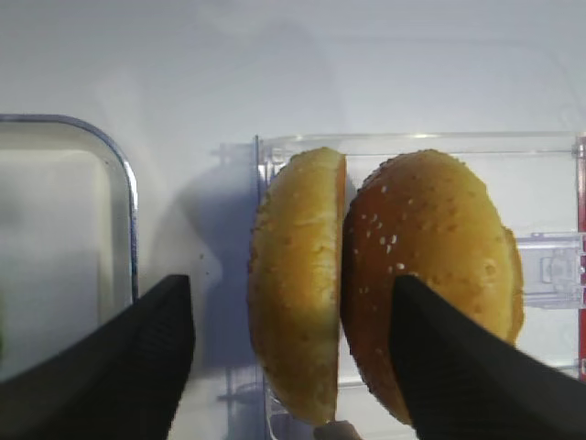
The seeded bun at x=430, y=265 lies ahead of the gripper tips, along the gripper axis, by 0.3 in.
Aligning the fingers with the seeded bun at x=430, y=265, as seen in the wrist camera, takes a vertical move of 0.2 in up.
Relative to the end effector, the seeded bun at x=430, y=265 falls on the right.
